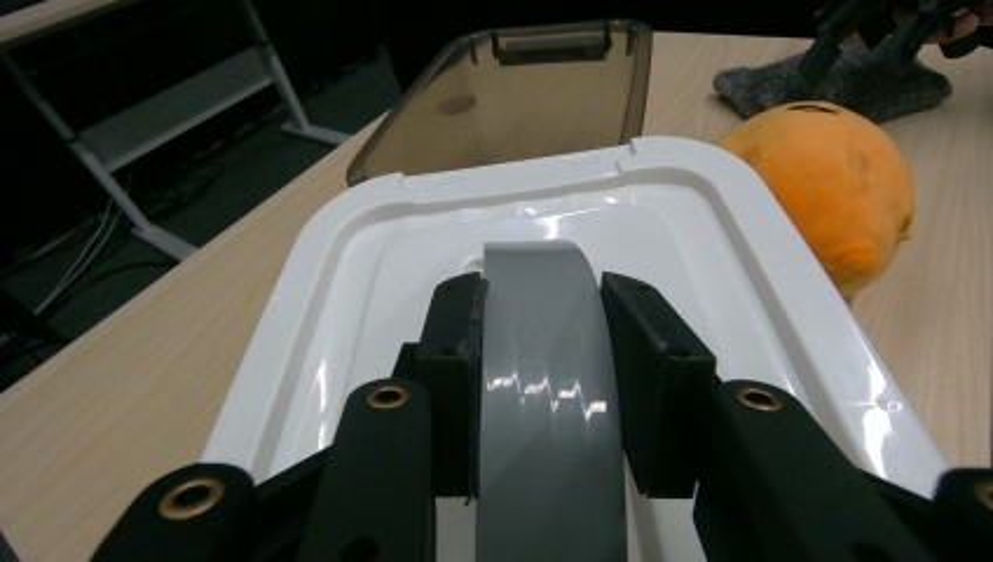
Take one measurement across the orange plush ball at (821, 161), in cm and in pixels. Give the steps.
Physical size ≈ 10.8 cm
Endpoints: (777, 106), (896, 252)
Size in pixels = √((896 - 777)² + (252 - 106)²) = 188 px
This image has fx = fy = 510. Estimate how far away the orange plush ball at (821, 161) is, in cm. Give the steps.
Distance = focal length × physical size / size in pixels = 510 × 10.8 / 188 = 29.3 cm
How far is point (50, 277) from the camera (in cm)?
177.1
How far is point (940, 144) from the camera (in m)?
0.42
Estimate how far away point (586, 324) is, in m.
0.10
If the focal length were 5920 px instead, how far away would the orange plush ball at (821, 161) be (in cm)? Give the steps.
Distance = focal length × physical size / size in pixels = 5920 × 10.8 / 188 = 340.1 cm
